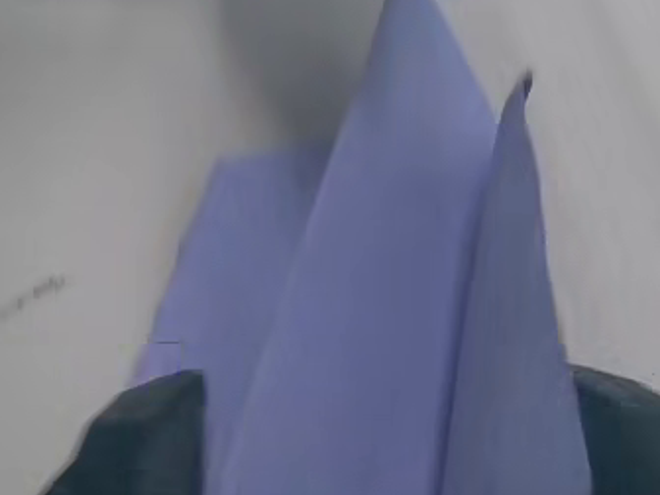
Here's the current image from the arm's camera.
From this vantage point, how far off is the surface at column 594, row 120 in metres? 0.18 m
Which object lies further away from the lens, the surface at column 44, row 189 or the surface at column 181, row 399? the surface at column 44, row 189
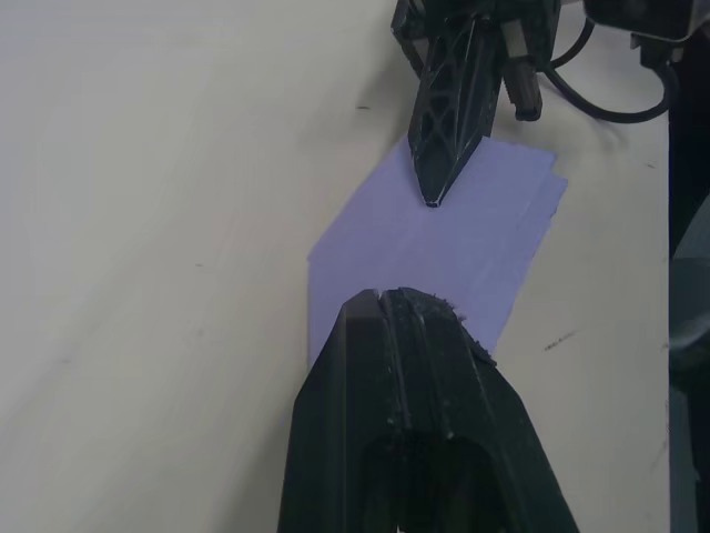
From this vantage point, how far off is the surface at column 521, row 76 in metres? 0.18 m
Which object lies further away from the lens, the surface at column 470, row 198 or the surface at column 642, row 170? the surface at column 642, row 170
